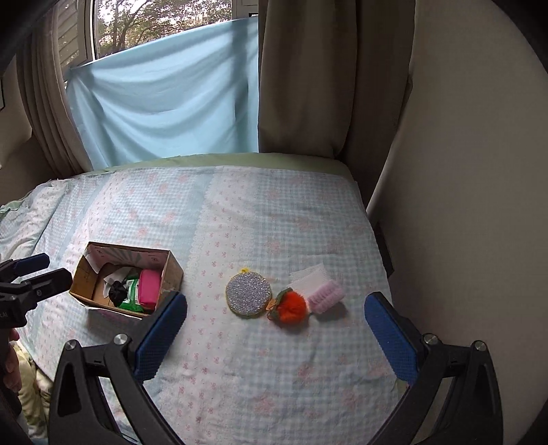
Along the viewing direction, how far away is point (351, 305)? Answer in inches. 18.1 inches
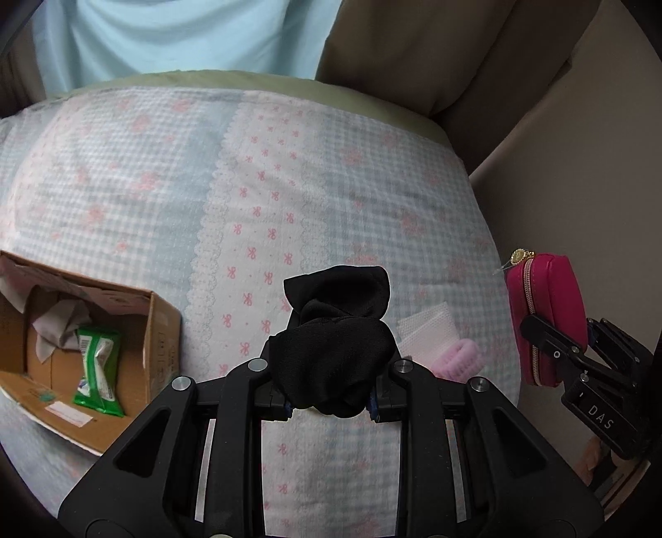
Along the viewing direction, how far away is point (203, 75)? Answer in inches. 17.5 inches
